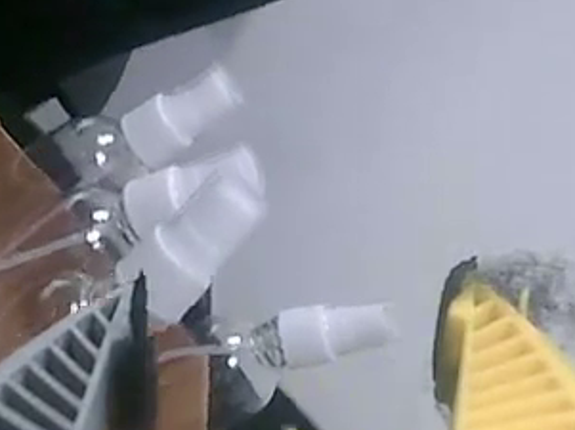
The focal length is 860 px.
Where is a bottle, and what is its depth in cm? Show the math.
Location: (88, 150)
Opposite edges: (48, 171), (241, 98)
Span in pixels = √((241 − 48)² + (171 − 98)²) = 206 px
Real span ≈ 7.6 cm
Depth = focal length × real span ÷ span in pixels = 860 × 7.6 ÷ 206 = 31.7 cm
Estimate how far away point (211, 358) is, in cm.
32.7
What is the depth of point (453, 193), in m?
1.127
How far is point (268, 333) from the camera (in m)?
0.322
